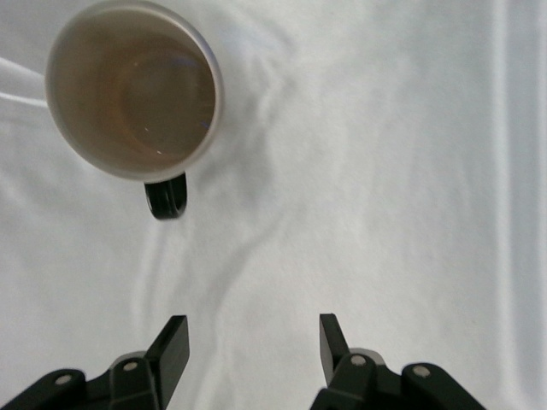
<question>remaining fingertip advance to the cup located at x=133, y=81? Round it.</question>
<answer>around 10 cm</answer>
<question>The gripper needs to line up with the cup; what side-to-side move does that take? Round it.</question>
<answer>9 cm to the left</answer>
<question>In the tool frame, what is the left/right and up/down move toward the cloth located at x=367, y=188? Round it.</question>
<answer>9 cm to the right / 6 cm up</answer>
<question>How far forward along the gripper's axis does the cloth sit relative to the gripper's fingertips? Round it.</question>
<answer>around 13 cm</answer>
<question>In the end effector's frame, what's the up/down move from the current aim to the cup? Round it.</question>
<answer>14 cm up</answer>
